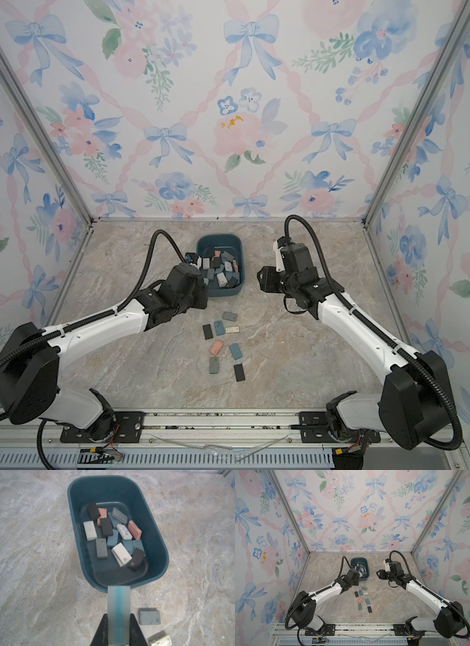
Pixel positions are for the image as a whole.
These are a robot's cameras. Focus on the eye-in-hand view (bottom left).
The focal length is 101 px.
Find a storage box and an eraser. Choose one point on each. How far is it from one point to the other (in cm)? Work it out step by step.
Storage box: pixel (86, 490), depth ≈ 24.0 cm
Eraser: pixel (118, 601), depth ≈ 8.9 cm
Offset across the image ≈ 20.7 cm
Depth offset = 24.0 − 8.9 = 15.1 cm
Total distance = √(offset across the image² + depth offset²) = √(20.7² + 15.1²) = 25.6 cm
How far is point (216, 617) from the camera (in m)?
0.244
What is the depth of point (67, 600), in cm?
20.0
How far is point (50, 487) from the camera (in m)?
0.277
